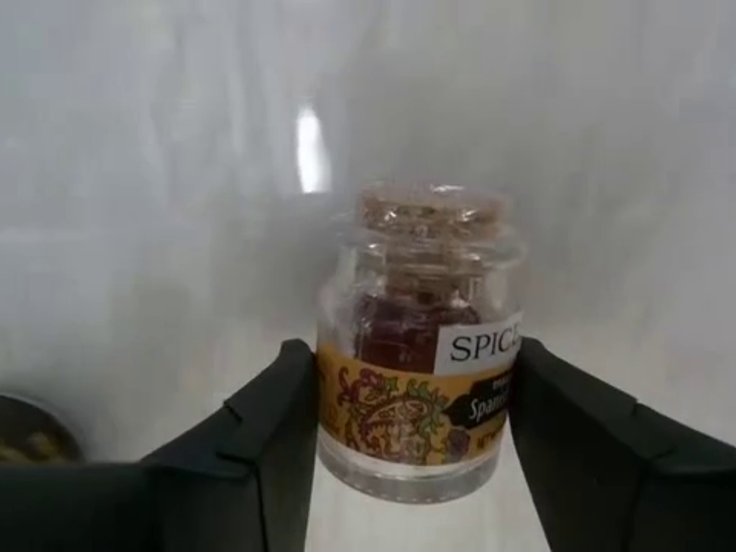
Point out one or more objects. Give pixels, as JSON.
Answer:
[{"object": "small glass spice jar", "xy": [419, 351]}]

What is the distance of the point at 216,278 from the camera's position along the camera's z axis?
120 millimetres

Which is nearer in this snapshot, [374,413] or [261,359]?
[374,413]

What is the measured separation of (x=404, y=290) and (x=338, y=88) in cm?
5.3

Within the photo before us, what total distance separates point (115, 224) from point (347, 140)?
58mm

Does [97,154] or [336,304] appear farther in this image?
[97,154]

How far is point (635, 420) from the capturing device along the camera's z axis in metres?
0.07

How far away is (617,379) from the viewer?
0.13 m

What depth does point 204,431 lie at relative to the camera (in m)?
0.07

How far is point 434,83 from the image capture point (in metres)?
0.11

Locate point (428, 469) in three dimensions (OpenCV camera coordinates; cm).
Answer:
(1.0, 3.3, 8.3)

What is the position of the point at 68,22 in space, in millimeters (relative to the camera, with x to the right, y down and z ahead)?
(-64, -54, 105)

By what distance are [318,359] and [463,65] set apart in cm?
6.9

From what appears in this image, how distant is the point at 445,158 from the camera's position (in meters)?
0.11

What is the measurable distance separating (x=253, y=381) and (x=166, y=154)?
6.0 cm

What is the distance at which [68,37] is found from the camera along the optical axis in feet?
0.35

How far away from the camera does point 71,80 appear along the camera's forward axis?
0.11 m
